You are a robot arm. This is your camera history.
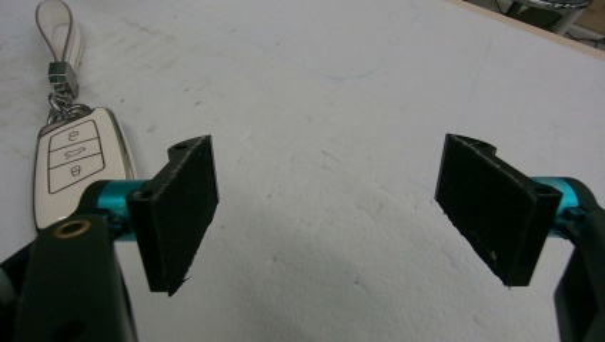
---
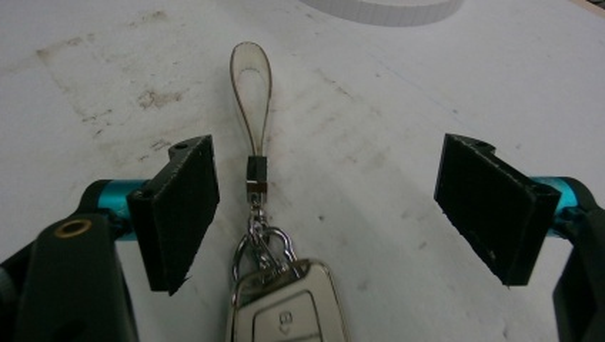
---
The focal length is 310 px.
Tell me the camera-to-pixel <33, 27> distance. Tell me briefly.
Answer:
It's about 0.183m away.
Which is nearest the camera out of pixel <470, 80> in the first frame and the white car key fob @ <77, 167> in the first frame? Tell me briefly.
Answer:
the white car key fob @ <77, 167> in the first frame
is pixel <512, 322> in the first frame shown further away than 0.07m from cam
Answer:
yes
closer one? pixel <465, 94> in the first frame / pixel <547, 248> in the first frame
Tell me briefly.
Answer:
Pixel <547, 248> in the first frame sits closer.
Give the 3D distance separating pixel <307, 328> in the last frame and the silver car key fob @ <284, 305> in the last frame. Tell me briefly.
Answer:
Around 0.010m, point to point.
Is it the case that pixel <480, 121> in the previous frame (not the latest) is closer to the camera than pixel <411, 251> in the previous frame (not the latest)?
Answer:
no
